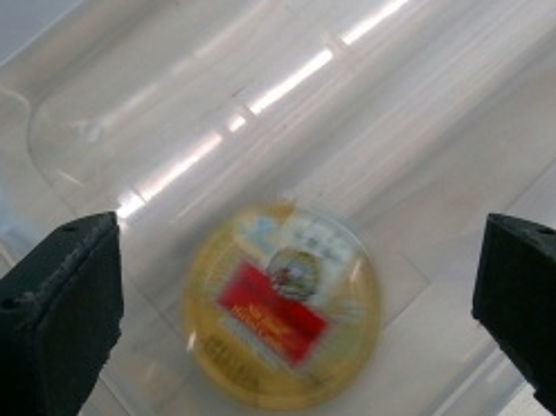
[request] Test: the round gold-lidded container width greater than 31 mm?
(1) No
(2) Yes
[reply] (2)
